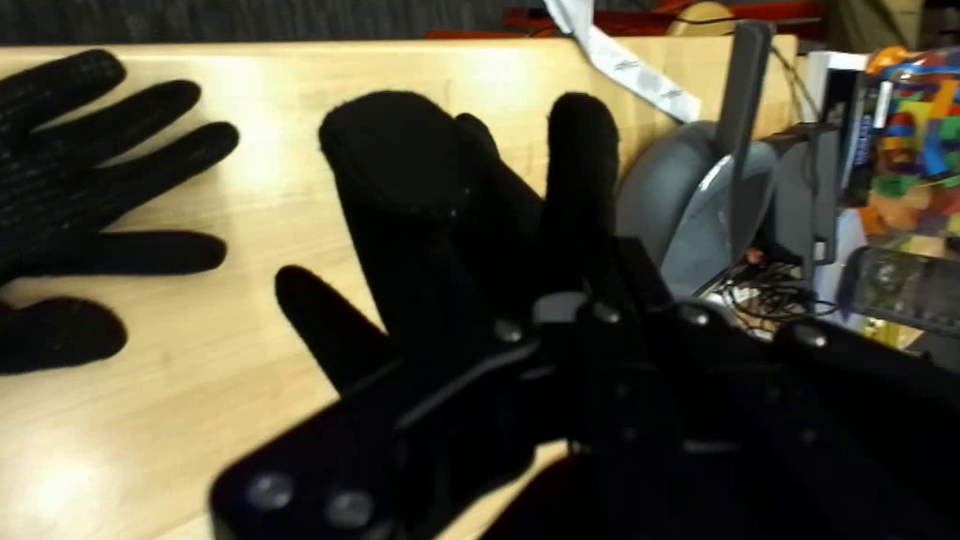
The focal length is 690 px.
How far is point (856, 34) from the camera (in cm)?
127.6
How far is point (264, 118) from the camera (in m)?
0.373
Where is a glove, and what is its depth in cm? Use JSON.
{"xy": [6, 198], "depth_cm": 28.3}
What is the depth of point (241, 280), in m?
0.383
